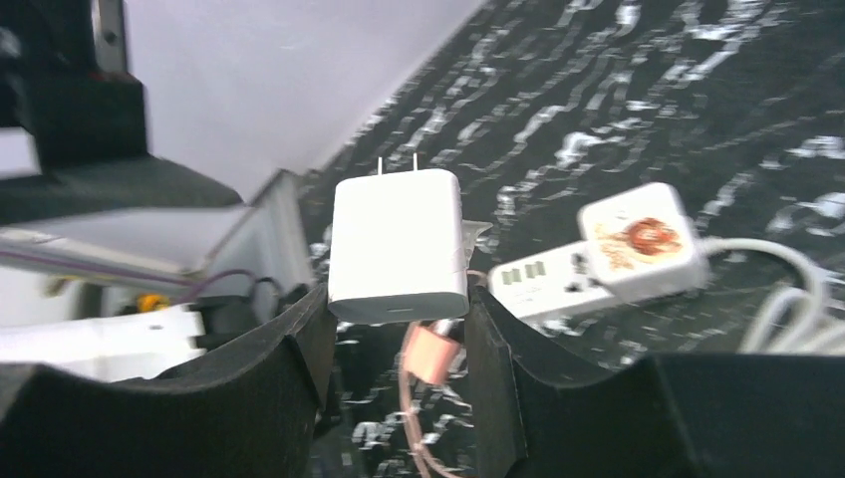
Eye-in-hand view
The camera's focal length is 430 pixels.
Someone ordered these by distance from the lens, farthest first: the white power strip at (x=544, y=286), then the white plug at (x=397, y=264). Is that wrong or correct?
Correct.
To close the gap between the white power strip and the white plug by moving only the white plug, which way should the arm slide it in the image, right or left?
Right.
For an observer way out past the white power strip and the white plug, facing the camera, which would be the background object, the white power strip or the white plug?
The white plug.
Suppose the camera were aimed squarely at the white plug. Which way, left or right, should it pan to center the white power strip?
Right.
